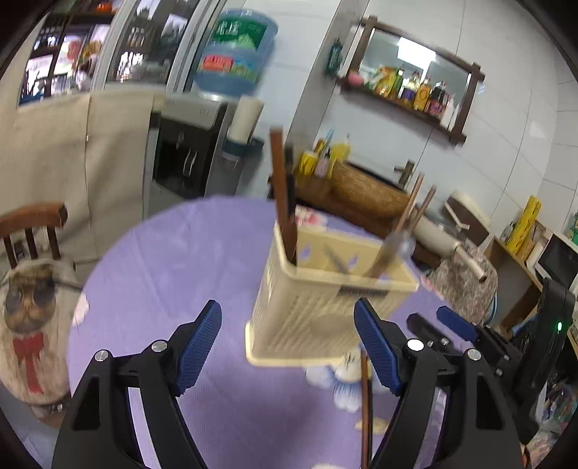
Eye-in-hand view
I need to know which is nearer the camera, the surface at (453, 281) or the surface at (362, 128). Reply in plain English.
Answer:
Out of the surface at (453, 281) and the surface at (362, 128), closest to the camera is the surface at (453, 281).
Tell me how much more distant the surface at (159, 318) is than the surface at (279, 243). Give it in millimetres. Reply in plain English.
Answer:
With the surface at (279, 243) set to zero depth, the surface at (159, 318) sits at 57 mm.
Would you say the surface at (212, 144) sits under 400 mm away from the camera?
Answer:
no
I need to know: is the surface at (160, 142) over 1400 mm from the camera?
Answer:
no
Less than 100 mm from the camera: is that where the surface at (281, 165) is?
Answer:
no
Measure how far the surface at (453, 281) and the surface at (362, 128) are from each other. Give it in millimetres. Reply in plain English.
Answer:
A string stretched from the surface at (453, 281) to the surface at (362, 128) would measure 911 mm.
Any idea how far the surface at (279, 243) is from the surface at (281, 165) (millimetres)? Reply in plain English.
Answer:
Measured in 3D, the distance from the surface at (279, 243) to the surface at (281, 165) is 64 mm.
